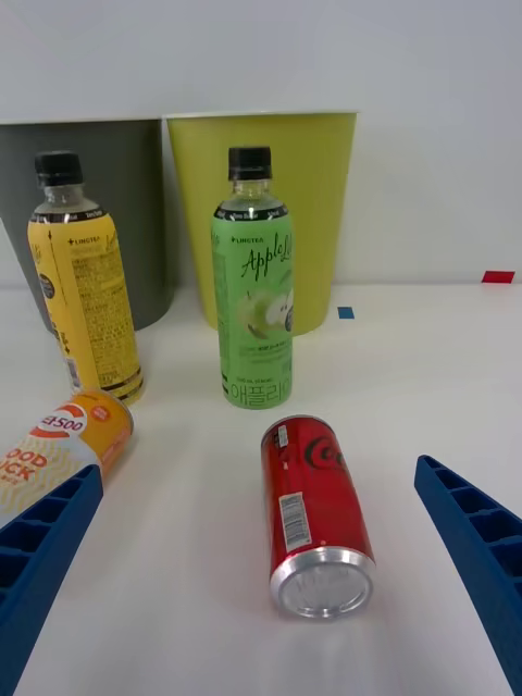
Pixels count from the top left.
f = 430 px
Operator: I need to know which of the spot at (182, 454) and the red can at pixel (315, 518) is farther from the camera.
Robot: The spot at (182, 454).
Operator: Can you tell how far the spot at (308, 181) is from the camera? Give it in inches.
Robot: ~15.8 in.
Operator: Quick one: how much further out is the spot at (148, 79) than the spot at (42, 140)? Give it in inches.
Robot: ~5.2 in.
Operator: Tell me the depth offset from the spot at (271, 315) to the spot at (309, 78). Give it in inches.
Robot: ~6.7 in.
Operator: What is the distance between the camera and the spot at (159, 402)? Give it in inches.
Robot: ~15.1 in.
